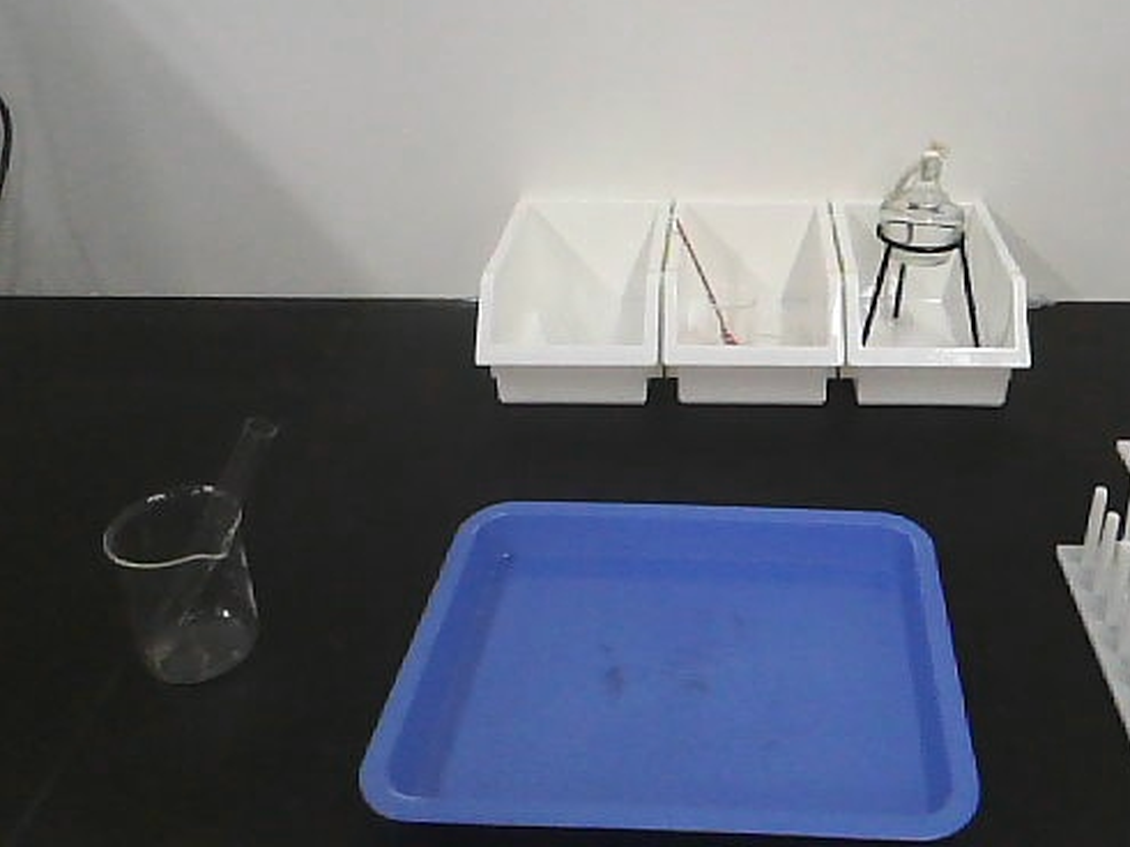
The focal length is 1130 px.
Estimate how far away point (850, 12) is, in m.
1.064
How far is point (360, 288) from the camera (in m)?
1.184
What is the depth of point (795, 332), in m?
1.100
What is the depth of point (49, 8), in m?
1.067
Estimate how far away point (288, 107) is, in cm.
111.5
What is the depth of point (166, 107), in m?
1.114
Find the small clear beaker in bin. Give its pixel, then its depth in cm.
(714, 318), 111.4 cm
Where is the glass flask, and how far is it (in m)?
(924, 217), 1.018 m
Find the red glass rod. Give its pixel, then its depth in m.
(709, 288), 1.144 m
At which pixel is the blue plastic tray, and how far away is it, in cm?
(599, 659), 72.5 cm
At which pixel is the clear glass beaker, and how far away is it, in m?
(196, 604), 0.729 m
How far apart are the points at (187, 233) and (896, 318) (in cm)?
73.4
